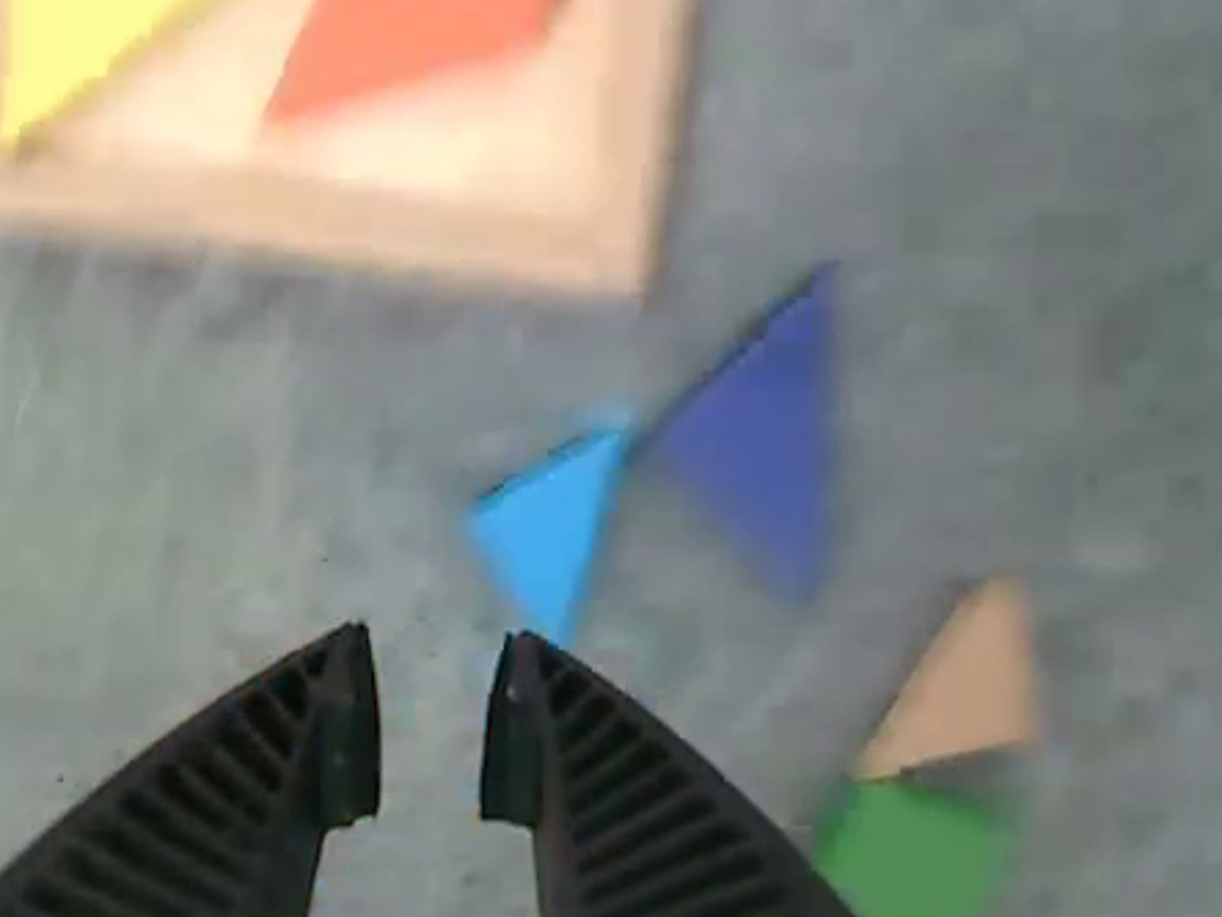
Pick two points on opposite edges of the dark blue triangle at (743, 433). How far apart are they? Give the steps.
True span: about 3.2 cm
Opposite edges: (656, 433), (829, 433)
Span in pixels = 829 - 656 = 173 px
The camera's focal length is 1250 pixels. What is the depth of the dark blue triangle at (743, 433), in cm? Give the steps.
Depth = focal length * true span / span in pixels = 1250 * 3.2 / 173 = 23.1 cm
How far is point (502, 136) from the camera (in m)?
0.222
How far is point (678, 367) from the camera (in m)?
0.236
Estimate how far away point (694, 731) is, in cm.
25.5
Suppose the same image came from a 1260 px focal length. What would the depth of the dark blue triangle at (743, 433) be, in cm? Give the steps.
Depth = focal length * true span / span in pixels = 1260 * 3.2 / 173 = 23.3 cm
